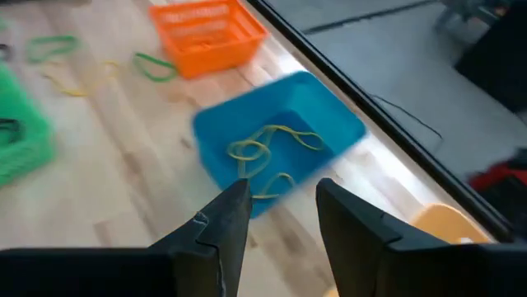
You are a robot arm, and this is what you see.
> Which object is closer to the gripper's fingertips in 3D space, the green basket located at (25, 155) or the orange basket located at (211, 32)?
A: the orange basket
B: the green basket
B
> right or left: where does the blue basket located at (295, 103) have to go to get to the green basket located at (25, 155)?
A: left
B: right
A
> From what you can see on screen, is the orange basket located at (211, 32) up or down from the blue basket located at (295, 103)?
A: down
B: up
B
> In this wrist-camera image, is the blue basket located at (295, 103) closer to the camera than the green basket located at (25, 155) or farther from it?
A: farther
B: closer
A
